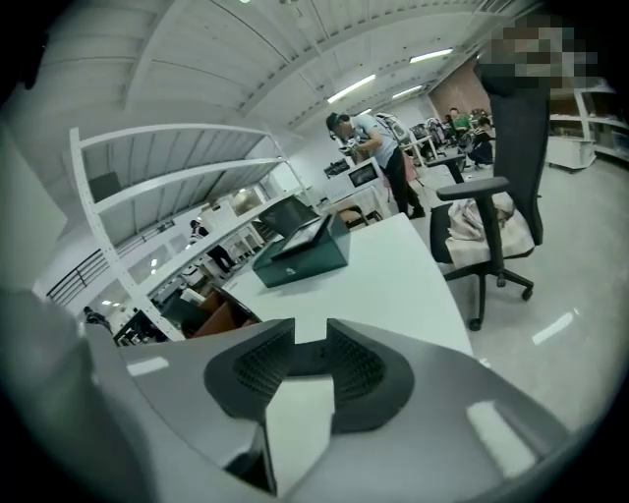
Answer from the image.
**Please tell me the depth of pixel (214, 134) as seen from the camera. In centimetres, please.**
Around 102.3 cm

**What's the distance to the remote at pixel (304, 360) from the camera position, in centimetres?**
Around 14.8 cm

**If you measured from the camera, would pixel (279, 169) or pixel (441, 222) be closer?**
Pixel (441, 222)

